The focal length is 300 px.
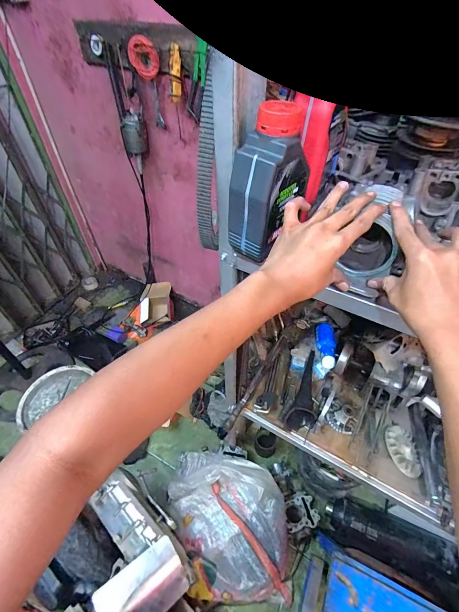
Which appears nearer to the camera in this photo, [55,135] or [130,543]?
[130,543]

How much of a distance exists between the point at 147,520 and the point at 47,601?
298mm

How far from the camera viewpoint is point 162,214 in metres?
1.389

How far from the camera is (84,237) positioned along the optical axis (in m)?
1.813

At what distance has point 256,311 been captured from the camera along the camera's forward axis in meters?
0.320

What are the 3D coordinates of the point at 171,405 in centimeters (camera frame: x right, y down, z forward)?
(-5.6, 9.6, 29.0)

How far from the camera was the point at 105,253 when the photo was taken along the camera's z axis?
184.6cm

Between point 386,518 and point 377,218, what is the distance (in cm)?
109.2

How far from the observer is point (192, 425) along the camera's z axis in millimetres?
1370

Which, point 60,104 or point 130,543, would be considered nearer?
point 130,543

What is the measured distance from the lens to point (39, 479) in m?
0.204

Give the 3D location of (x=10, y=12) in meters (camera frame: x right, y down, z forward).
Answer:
(-0.759, -1.017, 1.049)

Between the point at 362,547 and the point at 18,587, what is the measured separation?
118.4cm

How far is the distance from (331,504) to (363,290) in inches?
41.50

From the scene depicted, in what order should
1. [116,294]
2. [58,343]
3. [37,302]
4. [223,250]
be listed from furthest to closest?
[116,294] > [37,302] > [58,343] > [223,250]

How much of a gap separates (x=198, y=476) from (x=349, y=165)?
1050 mm

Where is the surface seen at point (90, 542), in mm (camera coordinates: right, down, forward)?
(-369, 630, 805)

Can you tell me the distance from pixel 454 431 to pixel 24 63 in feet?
5.531

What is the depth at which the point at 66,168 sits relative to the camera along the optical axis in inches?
58.53

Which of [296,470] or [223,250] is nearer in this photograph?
[223,250]

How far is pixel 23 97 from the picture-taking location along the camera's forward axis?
122.7 centimetres

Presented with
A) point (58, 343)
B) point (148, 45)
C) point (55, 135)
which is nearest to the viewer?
point (148, 45)

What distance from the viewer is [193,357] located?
29.2cm
